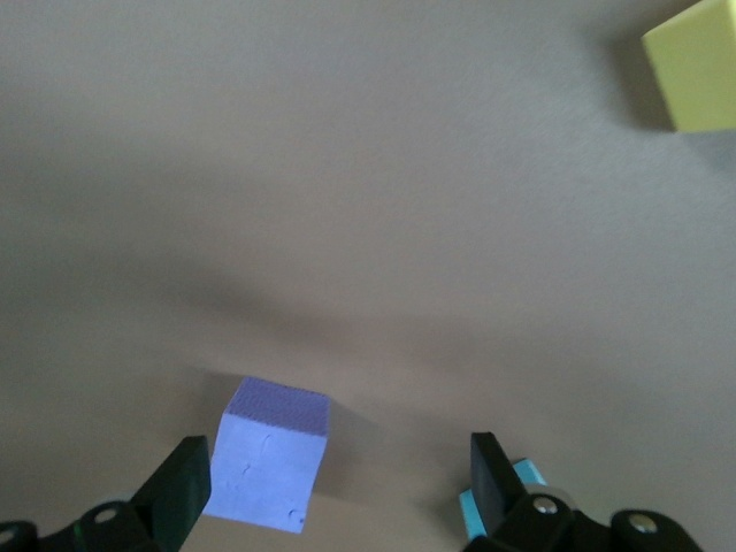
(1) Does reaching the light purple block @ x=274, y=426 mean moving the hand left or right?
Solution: left
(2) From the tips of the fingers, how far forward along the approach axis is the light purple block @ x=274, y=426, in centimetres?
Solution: 6.9
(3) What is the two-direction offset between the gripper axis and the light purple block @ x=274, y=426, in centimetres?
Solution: 4.0 left; 2.7 down
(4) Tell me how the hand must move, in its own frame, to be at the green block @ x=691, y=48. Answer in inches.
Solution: 6.4 right; 6.4 up; 2.5 forward
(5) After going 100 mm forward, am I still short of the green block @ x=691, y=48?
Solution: No
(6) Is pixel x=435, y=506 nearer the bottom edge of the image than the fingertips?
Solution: Yes
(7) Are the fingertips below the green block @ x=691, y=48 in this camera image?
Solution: Yes
